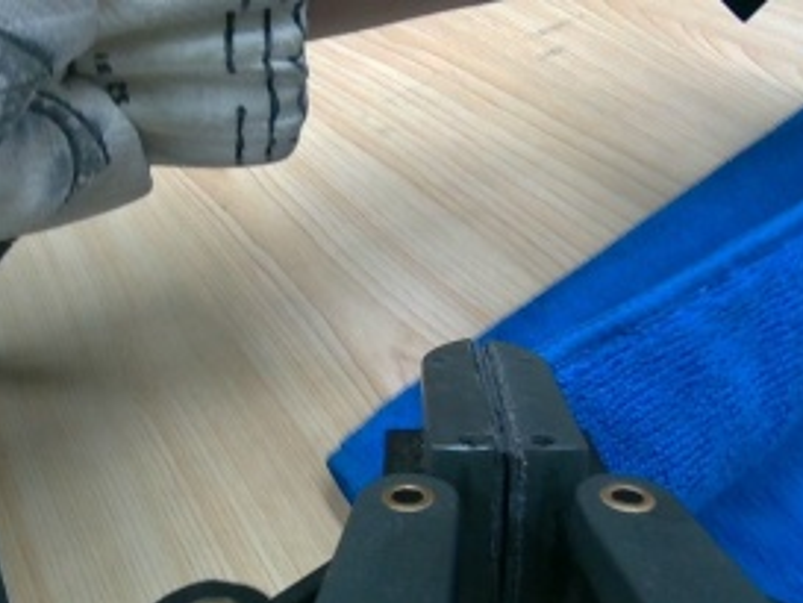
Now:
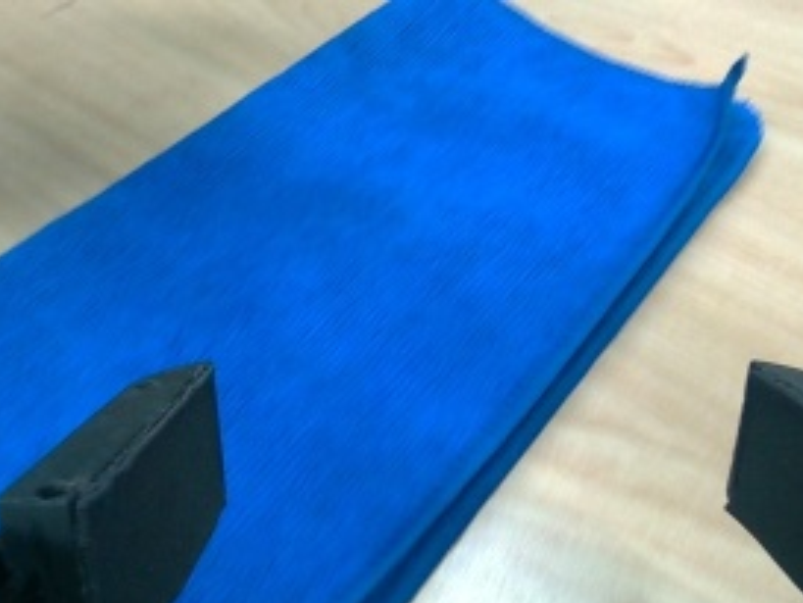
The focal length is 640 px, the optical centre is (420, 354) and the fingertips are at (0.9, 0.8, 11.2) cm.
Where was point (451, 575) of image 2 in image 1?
out of view
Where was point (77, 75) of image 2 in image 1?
[592, 115]
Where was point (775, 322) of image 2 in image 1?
out of view
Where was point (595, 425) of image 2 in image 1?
out of view
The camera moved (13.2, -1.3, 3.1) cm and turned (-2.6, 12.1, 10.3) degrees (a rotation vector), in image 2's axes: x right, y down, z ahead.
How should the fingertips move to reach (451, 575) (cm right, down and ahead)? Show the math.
Match in image 1: out of view, so can't triangulate
Depth ≈ 13.5 cm
Right of the camera = (x - centre x) × depth / focal length = (451 - 420) × 13.5 / 640 = 0.7 cm
Down from the camera = (y - centre y) × depth / focal length = (575 - 354) × 13.5 / 640 = 4.7 cm
Offset = (right, down, depth) - fingertips = (0.7, 4.7, 13.5) - (0.9, 0.8, 11.2) = (-0.2, 3.9, 2.3) cm
Would closing now pinch that exact spot? no
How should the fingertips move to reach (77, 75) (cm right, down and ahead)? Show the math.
Match in image 1: (592, 115)
Lens distortion: small
Without the rotation = (592, 115) rotated by (2.6, -12.1, -10.3) degrees = (408, 73)
Disparity in x = 408 - 77 = 331 px
Pixels from centre = 408 - 420 = -12 px
Depth = (focal length × move right - pixels from centre × move ahead) / disparity = (640 × 13.2 - (-12) × 3.1) / 331 = (8448 - (-37.2)) / 331 = 8485.2 / 331 = 25.6 cm
Right of the camera ≈ -13.8 cm
Down from the camera ≈ -11.3 cm
Offset = (right, down, depth) - fingertips = (-13.8, -11.3, 25.6) - (0.9, 0.8, 11.2) = (-14.7, -12.1, 14.4) cm
Would closing now pinch that exact spot? no
